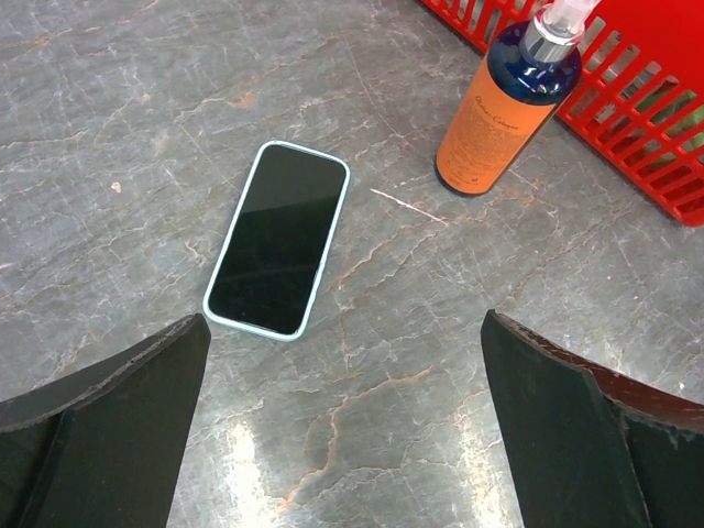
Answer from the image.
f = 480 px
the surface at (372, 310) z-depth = 36.0 cm
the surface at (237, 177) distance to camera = 38.4 cm
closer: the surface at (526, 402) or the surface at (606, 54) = The surface at (526, 402)
